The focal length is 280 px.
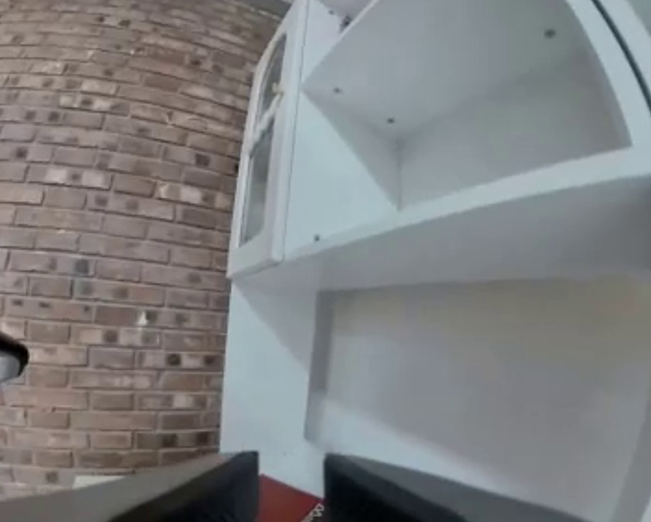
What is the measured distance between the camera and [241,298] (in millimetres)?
645

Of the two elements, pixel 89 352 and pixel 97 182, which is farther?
pixel 97 182

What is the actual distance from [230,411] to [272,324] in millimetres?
243

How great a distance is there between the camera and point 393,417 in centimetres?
55.8

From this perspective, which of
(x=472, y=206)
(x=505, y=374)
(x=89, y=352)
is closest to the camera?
(x=472, y=206)

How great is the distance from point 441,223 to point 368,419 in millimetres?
583

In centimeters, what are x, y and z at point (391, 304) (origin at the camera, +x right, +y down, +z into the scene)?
(15.3, 9.8, 63.9)

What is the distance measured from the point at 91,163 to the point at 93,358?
51.4 centimetres

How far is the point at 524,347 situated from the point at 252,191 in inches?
23.66

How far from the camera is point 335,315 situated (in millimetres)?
811

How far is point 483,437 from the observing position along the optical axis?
38.8 cm

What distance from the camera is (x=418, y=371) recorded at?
0.535m

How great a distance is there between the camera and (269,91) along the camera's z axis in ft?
2.079

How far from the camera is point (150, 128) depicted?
70.0 centimetres

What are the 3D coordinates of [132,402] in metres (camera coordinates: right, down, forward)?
(-0.511, 0.355, 0.572)

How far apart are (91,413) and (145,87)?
0.931 m

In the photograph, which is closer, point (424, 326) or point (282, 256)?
point (282, 256)

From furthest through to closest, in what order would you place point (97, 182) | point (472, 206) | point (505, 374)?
point (97, 182) → point (505, 374) → point (472, 206)

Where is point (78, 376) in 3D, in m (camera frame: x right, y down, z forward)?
(-0.624, 0.264, 0.510)

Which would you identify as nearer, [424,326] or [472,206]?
[472,206]

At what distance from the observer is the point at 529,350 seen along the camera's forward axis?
37.2cm

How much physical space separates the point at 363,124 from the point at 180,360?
71.6cm

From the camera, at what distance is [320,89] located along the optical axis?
18.74 inches
